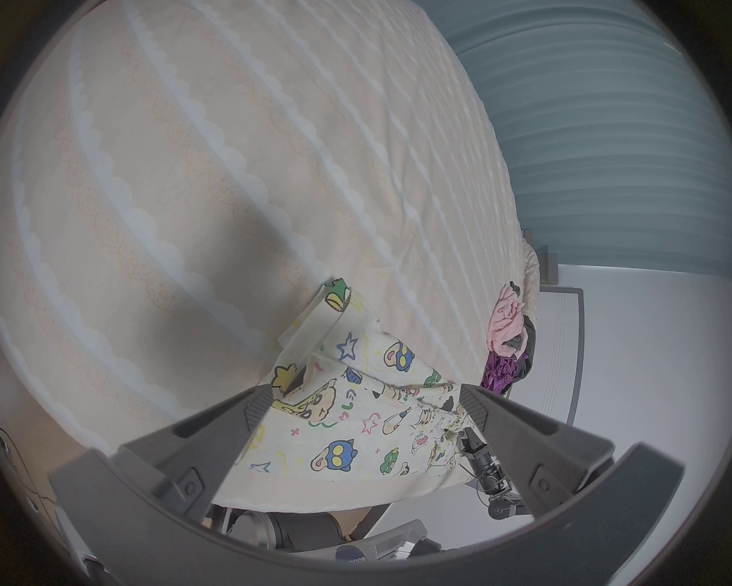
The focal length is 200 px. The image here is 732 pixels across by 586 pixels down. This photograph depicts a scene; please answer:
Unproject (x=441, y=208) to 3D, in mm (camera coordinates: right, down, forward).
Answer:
(128, -141, 304)

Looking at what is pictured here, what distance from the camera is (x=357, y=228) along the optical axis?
19.2cm

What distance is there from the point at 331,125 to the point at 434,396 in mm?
398

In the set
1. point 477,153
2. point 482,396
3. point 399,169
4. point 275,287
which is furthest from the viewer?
point 477,153

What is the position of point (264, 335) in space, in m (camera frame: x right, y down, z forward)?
(-0.077, 0.032, 0.138)

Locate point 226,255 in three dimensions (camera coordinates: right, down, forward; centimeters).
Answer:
(-9.6, -2.6, 11.8)

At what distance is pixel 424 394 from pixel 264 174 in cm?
33.3

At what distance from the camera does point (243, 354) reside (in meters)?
0.127

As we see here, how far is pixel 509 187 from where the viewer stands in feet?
2.626

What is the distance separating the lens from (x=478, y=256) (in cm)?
43.0

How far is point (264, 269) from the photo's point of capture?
0.137 metres

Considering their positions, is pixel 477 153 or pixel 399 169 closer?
pixel 399 169

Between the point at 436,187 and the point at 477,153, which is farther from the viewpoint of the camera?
the point at 477,153

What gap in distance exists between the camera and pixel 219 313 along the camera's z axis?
0.117 m

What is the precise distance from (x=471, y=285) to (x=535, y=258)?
3.748ft

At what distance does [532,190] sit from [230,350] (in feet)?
5.601

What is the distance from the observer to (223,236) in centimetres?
11.6

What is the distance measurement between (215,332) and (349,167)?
19.0cm

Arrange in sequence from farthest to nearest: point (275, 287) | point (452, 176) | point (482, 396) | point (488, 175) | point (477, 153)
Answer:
1. point (488, 175)
2. point (477, 153)
3. point (452, 176)
4. point (275, 287)
5. point (482, 396)

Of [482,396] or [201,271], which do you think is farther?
[201,271]

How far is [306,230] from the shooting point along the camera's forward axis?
0.157 m

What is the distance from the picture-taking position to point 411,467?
273 millimetres

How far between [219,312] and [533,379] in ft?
5.042
